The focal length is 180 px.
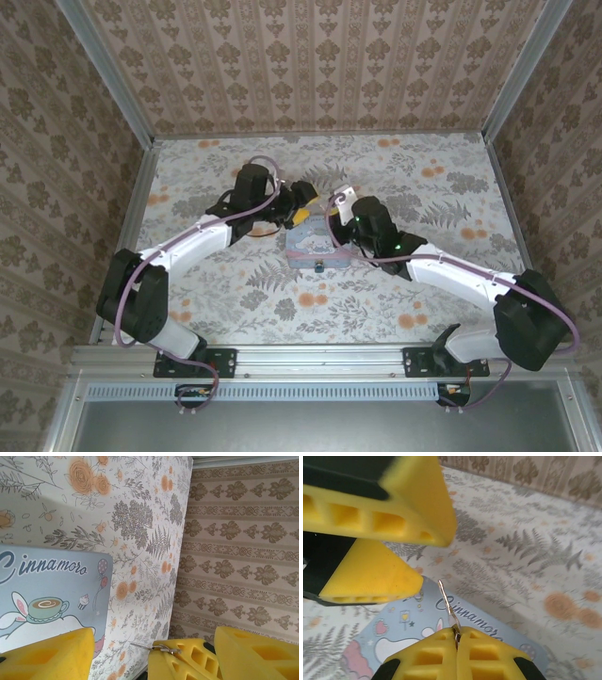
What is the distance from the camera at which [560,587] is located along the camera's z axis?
0.960ft

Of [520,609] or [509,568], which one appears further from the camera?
[509,568]

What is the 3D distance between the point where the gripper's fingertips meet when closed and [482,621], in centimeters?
10.7

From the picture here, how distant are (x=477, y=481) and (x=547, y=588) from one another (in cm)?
35.3

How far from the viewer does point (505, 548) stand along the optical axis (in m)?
0.35

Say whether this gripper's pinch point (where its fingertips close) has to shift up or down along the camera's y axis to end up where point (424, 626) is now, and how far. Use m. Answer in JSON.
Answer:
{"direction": "down", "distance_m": 0.027}

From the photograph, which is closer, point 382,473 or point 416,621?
point 382,473

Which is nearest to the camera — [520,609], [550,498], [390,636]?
[390,636]

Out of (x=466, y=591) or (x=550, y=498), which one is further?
(x=550, y=498)

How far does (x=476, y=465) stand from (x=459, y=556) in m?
0.35

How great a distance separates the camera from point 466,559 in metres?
0.34

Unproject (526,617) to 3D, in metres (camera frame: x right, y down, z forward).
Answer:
(0.107, 0.074, 0.268)

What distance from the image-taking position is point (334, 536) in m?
0.13

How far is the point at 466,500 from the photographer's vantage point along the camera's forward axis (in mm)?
449

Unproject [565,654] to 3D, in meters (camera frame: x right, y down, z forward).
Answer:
(0.146, 0.113, 0.235)

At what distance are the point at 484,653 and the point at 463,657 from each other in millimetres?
12

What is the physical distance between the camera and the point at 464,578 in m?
0.32

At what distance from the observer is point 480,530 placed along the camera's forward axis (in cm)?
38.5

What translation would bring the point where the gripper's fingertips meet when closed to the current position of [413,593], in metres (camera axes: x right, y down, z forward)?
(-0.030, -0.017, 0.036)

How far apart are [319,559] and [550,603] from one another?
0.961ft

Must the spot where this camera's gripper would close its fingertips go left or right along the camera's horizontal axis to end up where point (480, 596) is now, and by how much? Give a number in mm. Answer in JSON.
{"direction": "right", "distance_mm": 42}

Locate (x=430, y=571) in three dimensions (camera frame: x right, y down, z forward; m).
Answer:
(-0.042, 0.007, 0.330)

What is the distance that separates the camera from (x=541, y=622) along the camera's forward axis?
26.2cm

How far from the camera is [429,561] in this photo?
345 millimetres

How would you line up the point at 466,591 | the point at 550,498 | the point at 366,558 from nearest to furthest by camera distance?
1. the point at 366,558
2. the point at 466,591
3. the point at 550,498

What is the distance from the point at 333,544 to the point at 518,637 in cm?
18.0

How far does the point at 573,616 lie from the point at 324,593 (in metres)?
0.30
